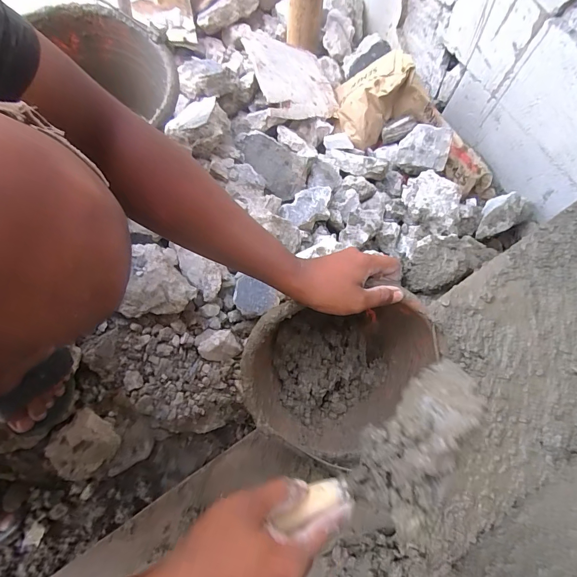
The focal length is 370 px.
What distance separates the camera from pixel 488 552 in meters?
0.537

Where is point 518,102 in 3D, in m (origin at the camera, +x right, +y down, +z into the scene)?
(0.549, -0.444, 0.891)

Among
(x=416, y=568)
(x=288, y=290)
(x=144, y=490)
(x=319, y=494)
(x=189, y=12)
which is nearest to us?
(x=319, y=494)

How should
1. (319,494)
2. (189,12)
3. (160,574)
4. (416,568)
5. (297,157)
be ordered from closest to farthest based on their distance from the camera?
(160,574) < (319,494) < (416,568) < (297,157) < (189,12)

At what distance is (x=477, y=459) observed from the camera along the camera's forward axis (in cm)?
61.2

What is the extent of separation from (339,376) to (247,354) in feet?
0.504

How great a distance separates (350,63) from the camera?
3.452 feet

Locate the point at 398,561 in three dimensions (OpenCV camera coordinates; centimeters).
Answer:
(16.6, 41.0, 56.1)

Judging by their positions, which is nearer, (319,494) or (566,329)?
(319,494)

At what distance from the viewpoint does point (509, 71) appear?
2.871ft

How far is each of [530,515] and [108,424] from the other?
0.641m

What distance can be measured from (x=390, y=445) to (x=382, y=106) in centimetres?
81.4

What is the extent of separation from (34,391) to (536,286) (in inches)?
33.25

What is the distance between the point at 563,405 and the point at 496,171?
0.669 meters

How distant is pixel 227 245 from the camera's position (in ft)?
1.213

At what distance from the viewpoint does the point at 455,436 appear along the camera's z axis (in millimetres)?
342

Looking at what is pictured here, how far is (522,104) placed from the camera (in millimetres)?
883

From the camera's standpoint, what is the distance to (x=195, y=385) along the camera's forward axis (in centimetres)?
57.6

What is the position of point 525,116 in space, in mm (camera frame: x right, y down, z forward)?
(567, -410, 893)

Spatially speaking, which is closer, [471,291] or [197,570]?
[197,570]

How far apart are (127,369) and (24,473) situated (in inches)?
7.96

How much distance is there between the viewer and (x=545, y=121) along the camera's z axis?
0.858 meters
